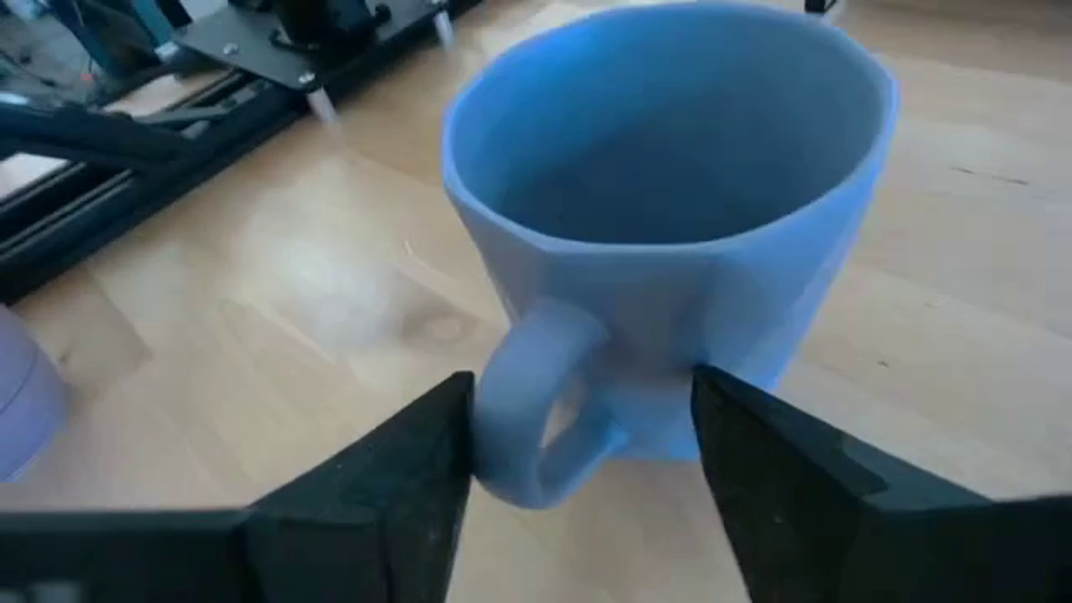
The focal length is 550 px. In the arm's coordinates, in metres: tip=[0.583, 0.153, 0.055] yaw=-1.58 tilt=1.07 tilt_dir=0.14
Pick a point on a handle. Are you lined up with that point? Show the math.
Handle: pixel (530, 474)
Spot straight below the gripper: (588, 395)
Error right in the image ≈ -0.010 m
Error up in the image ≈ -0.017 m
Image right, in the arm's axes = (cos(yaw), sin(yaw)) = (cos(-1.58), sin(-1.58)) = (-0.009, -1.000)
Image up, in the arm's axes = (-sin(yaw), cos(yaw)) = (1.000, -0.009)
Move = error right * image right + error up * image up = -0.010 * (-0.009, -1.000) + (-0.017) * (1.000, -0.009) = (-0.017, 0.010) m
New position = tip + move = (0.583, 0.153) + (-0.017, 0.010) = (0.566, 0.163) m
Length of the move = sqrt((-0.017)^2 + 0.010^2) = 0.01972 m
Lined up (within 0.02 m)? 0.01972 < 0.02, so yes
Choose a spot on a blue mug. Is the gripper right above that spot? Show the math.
Blue mug: pixel (667, 136)
Spot straight below the gripper: (588, 395)
Error right in the image ≈ 0.027 m
Error up in the image ≈ 0.082 m
Image right, in the arm's axes = (cos(yaw), sin(yaw)) = (cos(-1.58), sin(-1.58)) = (-0.009, -1.000)
Image up, in the arm's axes = (-sin(yaw), cos(yaw)) = (1.000, -0.009)
Move = error right * image right + error up * image up = 0.027 * (-0.009, -1.000) + 0.082 * (1.000, -0.009) = (0.082, -0.028) m
New position = tip + move = (0.583, 0.153) + (0.082, -0.028) = (0.665, 0.125) m
Length of the move = sqrt(0.082^2 + (-0.028)^2) = 0.087 m
Lined up (within 0.02 m)? 0.087 >= 0.02, so no
